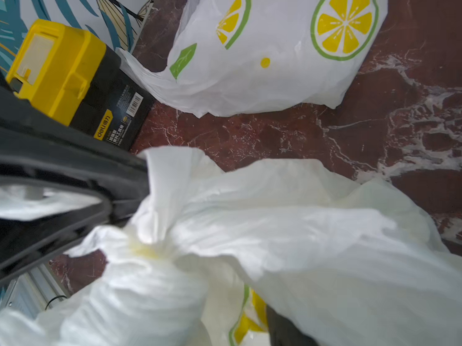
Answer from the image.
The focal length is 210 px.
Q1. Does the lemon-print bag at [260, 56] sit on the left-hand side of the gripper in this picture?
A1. No

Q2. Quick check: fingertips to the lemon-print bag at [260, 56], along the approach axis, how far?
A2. Approx. 0.224 m.

